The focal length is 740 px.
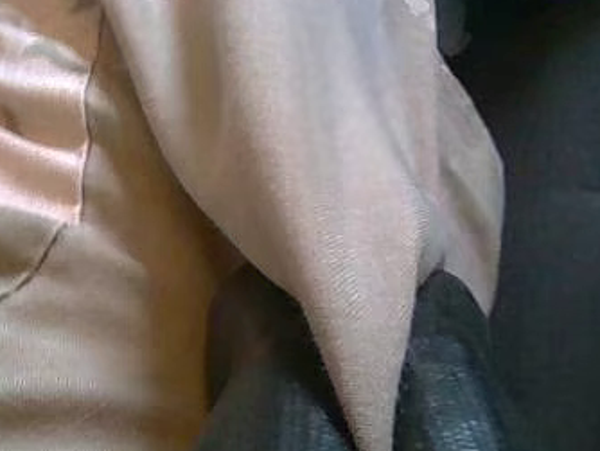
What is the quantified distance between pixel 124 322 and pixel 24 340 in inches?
0.50

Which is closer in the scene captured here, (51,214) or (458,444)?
(458,444)

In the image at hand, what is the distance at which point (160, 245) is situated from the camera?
0.097 m

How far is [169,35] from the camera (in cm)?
10.8

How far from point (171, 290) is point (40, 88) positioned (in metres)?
0.052

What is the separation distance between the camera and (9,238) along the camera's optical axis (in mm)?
101

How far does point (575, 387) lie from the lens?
1.548 ft

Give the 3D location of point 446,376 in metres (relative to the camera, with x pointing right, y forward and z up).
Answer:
(0.012, 0.061, -0.013)

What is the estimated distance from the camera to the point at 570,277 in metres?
0.529

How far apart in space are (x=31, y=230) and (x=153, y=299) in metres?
0.022

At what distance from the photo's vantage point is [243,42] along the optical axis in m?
0.090

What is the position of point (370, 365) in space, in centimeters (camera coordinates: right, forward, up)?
(0.6, 6.1, -1.2)

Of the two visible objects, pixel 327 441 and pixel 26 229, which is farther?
pixel 26 229

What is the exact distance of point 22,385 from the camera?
86 mm

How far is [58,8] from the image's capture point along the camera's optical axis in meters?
0.138

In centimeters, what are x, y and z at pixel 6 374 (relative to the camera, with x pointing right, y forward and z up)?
(-3.6, 8.6, -1.8)

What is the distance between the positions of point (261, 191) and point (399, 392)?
26 mm

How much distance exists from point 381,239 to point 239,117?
0.078 feet

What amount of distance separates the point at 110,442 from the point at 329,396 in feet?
0.122

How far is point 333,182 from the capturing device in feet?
0.250
